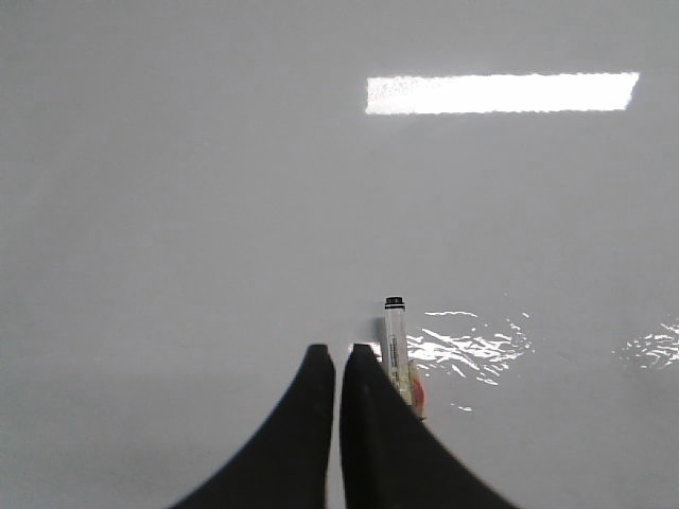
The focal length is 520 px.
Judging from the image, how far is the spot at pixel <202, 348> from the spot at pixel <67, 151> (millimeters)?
208 mm.
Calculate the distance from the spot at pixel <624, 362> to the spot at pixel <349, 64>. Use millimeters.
347 mm.
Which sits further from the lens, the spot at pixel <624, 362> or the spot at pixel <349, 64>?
The spot at pixel <349, 64>.
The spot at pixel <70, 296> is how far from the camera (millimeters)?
419 mm.
